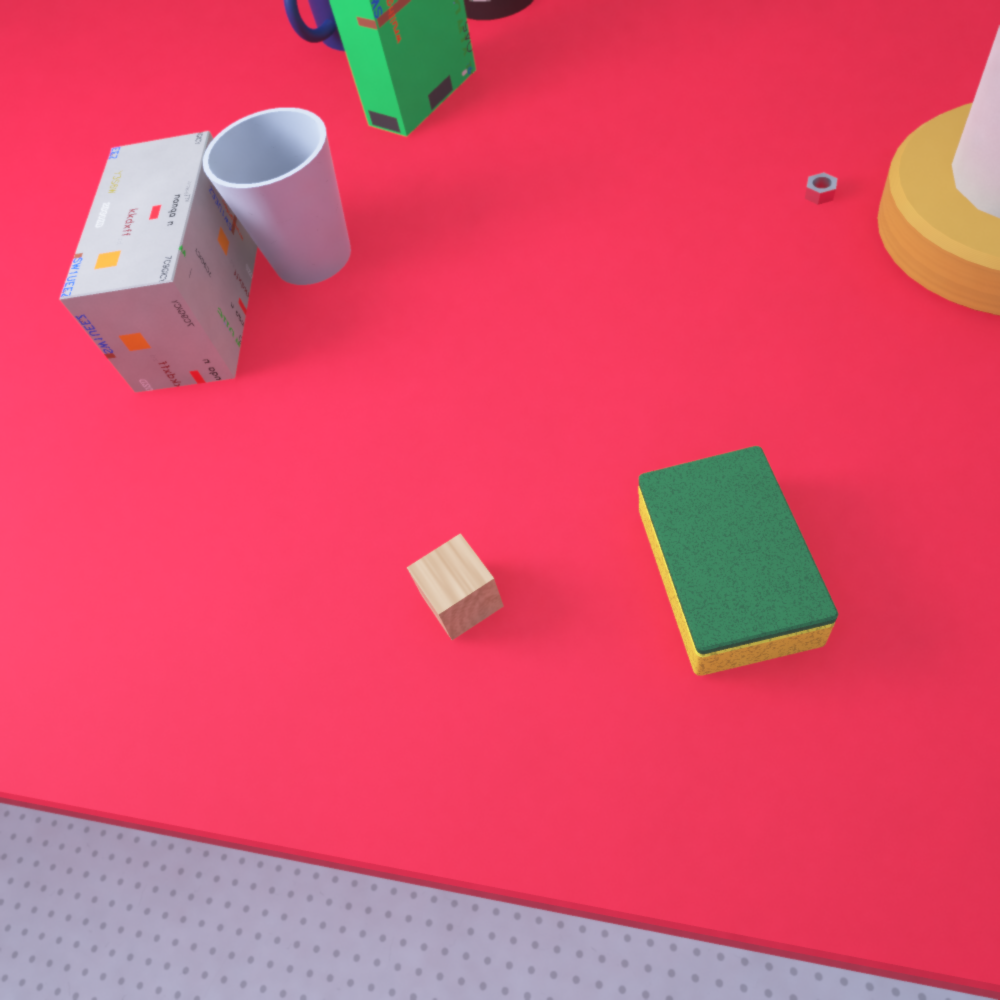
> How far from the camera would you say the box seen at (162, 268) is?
42.6cm.
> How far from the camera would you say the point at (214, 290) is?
46.9cm.
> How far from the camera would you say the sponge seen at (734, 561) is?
33.9cm.
